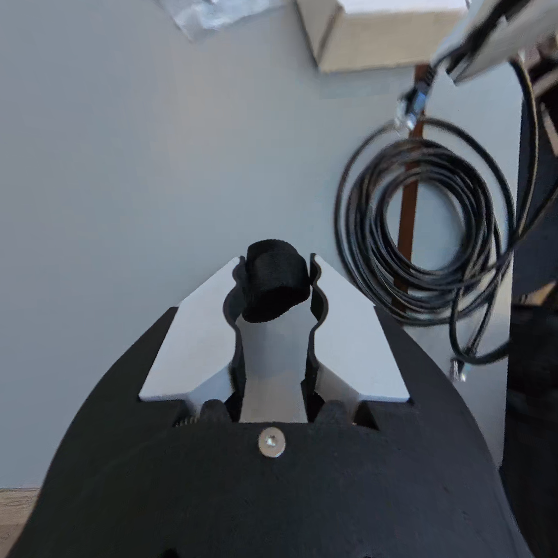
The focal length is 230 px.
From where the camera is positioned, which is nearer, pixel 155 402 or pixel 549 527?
pixel 155 402

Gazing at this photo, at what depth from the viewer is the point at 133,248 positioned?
19.6 cm

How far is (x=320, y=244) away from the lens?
9.47 inches

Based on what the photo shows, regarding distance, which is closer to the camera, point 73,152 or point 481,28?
point 481,28

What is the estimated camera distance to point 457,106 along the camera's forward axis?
0.975 ft

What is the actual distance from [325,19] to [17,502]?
18.31 inches

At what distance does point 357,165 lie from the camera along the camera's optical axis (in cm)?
25.7

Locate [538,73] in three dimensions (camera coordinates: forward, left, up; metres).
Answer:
(0.596, -0.659, 0.522)

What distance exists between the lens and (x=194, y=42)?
218 millimetres

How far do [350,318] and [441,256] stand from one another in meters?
0.257

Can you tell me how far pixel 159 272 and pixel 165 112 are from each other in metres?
0.143

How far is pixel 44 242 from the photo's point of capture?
0.181 m

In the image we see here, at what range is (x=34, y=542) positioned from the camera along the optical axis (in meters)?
0.041

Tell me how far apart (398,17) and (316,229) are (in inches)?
8.28

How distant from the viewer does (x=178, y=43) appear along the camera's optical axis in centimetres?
21.4

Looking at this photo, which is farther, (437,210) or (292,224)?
(437,210)

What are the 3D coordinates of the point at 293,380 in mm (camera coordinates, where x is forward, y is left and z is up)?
(225, -14, -97)
